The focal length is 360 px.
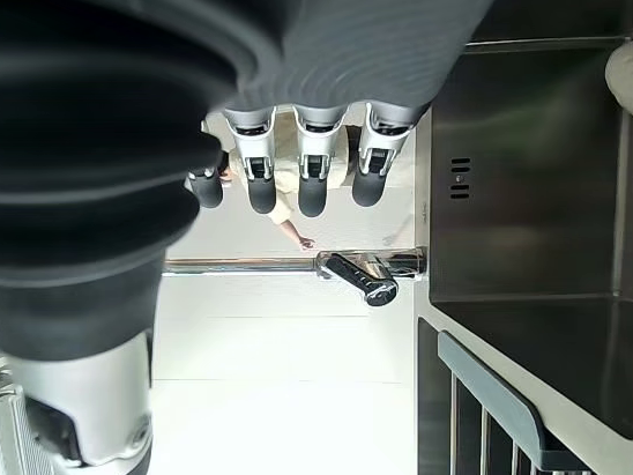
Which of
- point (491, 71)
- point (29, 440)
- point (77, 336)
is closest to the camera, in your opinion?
point (77, 336)

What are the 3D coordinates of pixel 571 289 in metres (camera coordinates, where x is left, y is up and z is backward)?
(-0.263, -0.055, -0.404)

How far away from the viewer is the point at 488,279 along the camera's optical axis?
1.342 feet

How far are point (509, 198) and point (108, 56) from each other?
423 mm

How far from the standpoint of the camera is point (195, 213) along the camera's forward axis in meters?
0.063

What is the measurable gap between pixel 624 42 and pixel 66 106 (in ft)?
1.598

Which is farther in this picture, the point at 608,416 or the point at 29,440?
the point at 29,440

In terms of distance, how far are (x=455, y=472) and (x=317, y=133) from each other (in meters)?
0.415

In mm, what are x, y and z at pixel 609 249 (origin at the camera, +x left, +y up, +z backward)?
(-295, -13, -399)

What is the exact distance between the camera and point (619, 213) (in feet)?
1.295

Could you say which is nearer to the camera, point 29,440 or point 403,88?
point 403,88

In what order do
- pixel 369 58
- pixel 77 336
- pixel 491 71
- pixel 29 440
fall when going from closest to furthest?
1. pixel 77 336
2. pixel 369 58
3. pixel 491 71
4. pixel 29 440

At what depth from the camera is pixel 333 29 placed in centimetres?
7.2

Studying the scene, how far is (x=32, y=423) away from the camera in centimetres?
5.7

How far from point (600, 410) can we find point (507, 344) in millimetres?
97

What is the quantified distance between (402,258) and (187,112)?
39.3 centimetres

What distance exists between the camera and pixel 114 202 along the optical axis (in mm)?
47

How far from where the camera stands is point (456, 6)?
0.236 feet

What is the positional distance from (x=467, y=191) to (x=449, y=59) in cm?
33.9

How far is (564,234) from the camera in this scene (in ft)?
1.315

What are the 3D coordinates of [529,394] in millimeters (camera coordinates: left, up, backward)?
(-121, -91, -216)

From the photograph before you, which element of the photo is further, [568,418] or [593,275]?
[593,275]

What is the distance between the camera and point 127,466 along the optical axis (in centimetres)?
6.7
